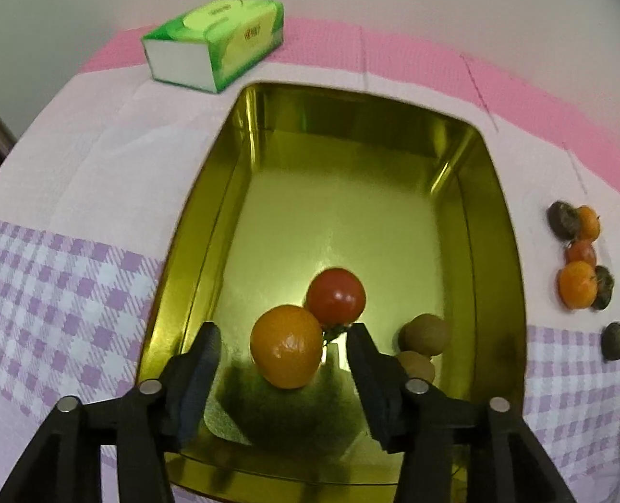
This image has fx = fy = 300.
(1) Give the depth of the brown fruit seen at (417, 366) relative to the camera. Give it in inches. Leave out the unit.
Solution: 5.2
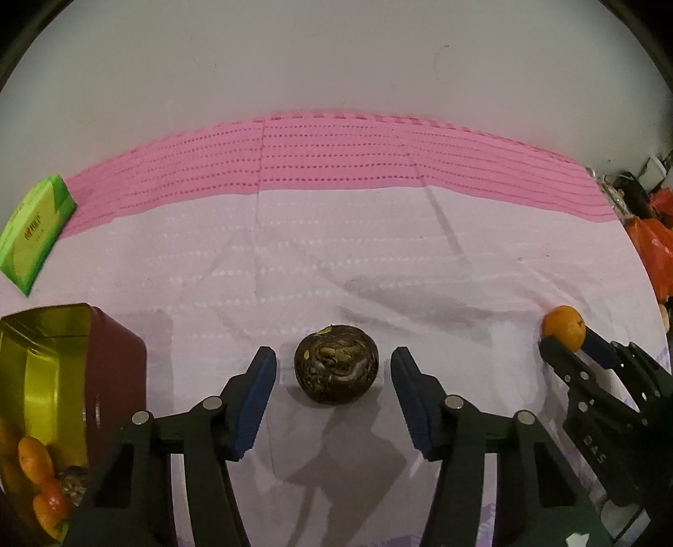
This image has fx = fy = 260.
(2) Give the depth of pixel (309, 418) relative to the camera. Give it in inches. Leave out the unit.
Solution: 4.7
